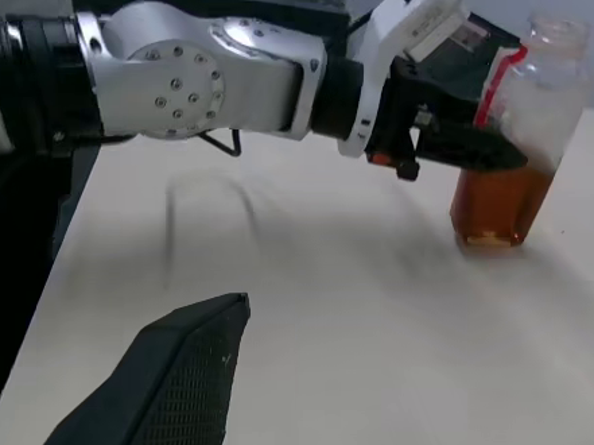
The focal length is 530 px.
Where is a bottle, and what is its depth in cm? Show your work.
Position in the image: (540, 96)
Opposite edges: (479, 245), (571, 22)
Size in pixels = √((571 − 479)² + (245 − 22)²) = 241 px
Physical size ≈ 16.8 cm
Depth = focal length × physical size ÷ size in pixels = 530 × 16.8 ÷ 241 = 36.9 cm
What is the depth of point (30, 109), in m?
0.264
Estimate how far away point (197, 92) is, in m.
0.296
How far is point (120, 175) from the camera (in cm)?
42.0
